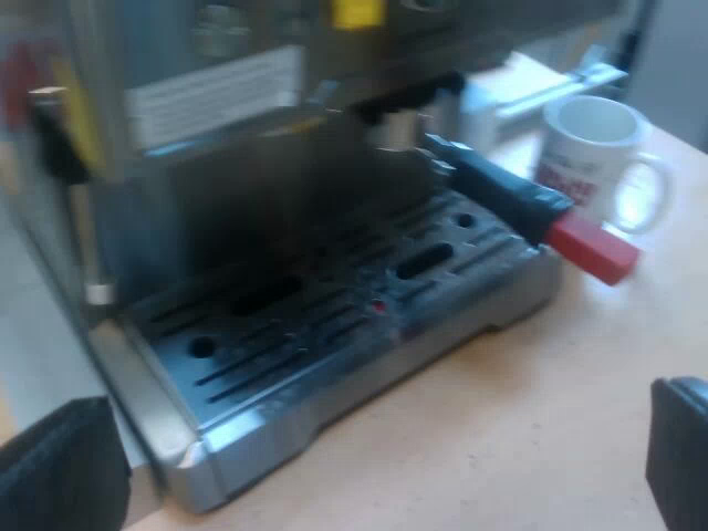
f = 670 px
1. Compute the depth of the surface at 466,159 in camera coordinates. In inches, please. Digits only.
15.7
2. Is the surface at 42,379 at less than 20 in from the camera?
yes
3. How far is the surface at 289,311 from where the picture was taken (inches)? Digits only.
17.4
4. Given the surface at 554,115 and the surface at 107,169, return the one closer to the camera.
surface at 107,169
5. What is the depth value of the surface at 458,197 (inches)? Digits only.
21.3
